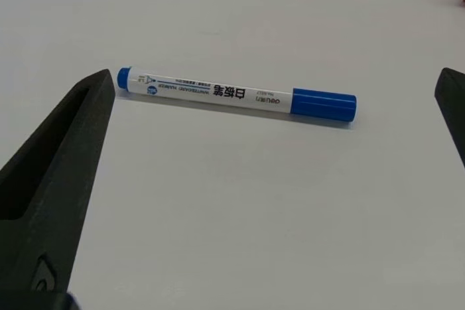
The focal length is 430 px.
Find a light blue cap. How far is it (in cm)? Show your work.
Location: (314, 103)
Opposite edges: (292, 100), (355, 109)
Span in the image = sqrt((355 - 292)^2 + (109 - 100)^2) = 64 px
Actual span ≈ 3.8 cm
Distance = focal length * actual span / span in the image = 430 * 3.8 / 64 = 25.5 cm
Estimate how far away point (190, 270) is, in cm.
18.7
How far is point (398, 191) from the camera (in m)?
0.23
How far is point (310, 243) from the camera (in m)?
0.20
